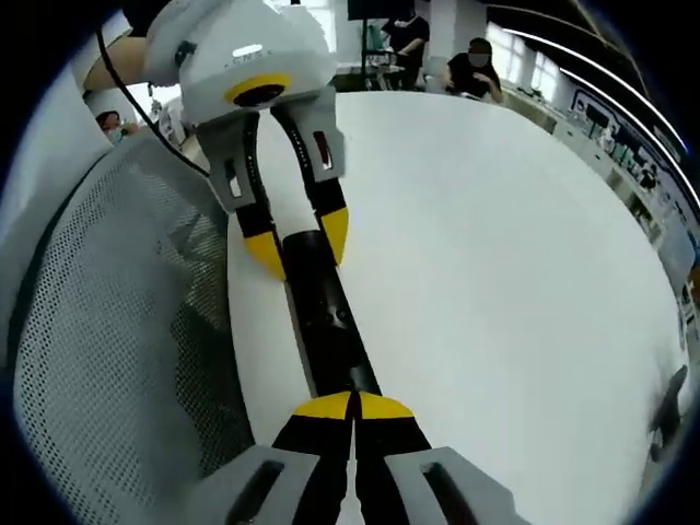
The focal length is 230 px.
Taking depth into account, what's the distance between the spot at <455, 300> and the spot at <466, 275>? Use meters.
0.030 m
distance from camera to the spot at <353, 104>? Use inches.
18.5 in
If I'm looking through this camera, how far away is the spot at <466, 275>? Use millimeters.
186 mm
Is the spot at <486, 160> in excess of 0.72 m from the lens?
No
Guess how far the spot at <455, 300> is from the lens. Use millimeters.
173 mm
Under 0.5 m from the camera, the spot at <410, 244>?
Yes
